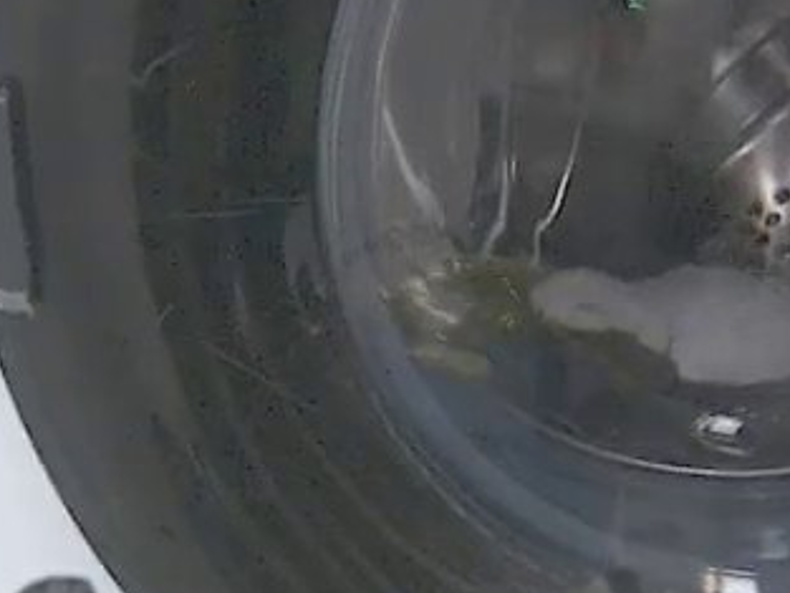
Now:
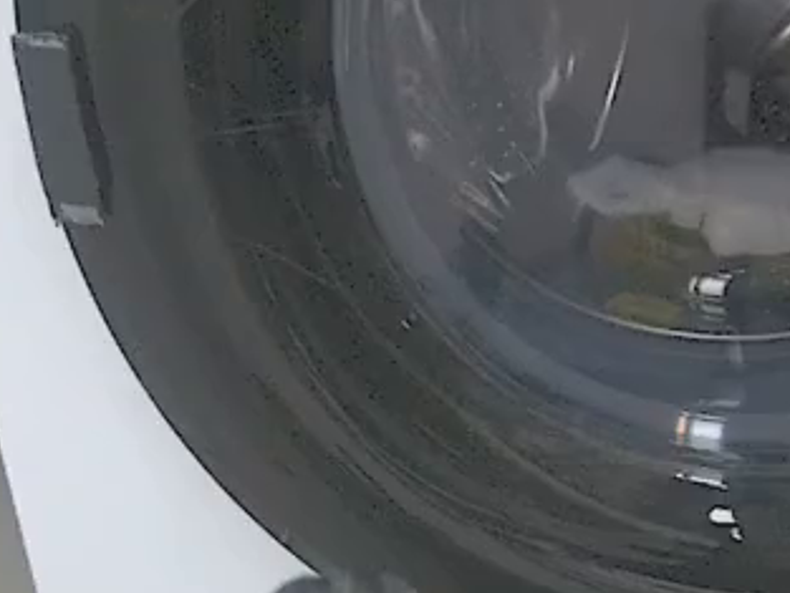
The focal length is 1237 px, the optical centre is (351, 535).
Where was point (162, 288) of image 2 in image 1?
[95, 393]
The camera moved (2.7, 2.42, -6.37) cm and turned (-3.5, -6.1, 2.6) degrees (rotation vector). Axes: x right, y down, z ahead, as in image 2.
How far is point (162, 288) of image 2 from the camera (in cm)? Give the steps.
In image 1: (95, 393)
Lens distortion: small
Without the rotation = (95, 393) rotated by (3.5, 6.1, -2.6) degrees = (220, 327)
Disparity in x = 220 - 162 = 58 px
Pixels from centre = 220 - 351 = -131 px
Depth = (focal length * move right - pixels from centre * move ahead) / disparity = (1237 * 2.7 - (-131) * (-6.37)) / 58 = (3339.9 - 834.47) / 58 = 2505.43 / 58 = 43.2 cm
